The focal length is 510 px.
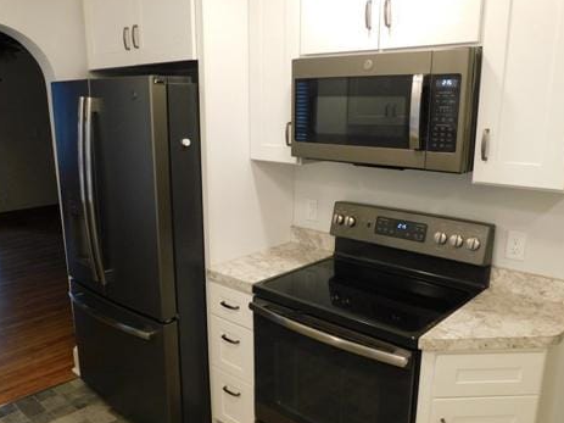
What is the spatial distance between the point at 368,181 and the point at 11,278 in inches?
158

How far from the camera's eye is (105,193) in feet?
7.65

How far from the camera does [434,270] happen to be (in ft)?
7.12

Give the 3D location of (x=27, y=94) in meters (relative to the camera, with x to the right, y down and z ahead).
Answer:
(-3.67, -1.68, 7.31)

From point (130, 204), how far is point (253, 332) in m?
0.78

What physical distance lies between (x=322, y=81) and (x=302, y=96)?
110 mm

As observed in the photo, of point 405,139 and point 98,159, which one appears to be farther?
point 98,159

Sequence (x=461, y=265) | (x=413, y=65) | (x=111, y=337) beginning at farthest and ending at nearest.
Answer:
(x=111, y=337) → (x=461, y=265) → (x=413, y=65)

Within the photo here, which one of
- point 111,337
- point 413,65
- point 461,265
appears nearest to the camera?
point 413,65

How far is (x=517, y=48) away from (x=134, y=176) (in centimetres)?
150

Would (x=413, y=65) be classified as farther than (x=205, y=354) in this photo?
No

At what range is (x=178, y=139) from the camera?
2.16 meters

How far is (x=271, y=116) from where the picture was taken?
228cm

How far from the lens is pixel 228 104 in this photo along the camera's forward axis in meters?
2.28

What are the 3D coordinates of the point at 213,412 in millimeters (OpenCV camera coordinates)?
(-343, 1010, 2505)

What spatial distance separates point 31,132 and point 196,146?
6188 mm

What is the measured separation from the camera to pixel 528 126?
5.43 feet

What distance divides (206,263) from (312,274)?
19.7 inches

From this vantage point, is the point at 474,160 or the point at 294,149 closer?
the point at 474,160

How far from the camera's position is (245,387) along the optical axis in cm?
230

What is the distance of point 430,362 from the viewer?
5.46ft

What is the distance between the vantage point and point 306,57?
6.76 feet

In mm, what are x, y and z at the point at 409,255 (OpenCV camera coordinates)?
(555, 193, 2243)
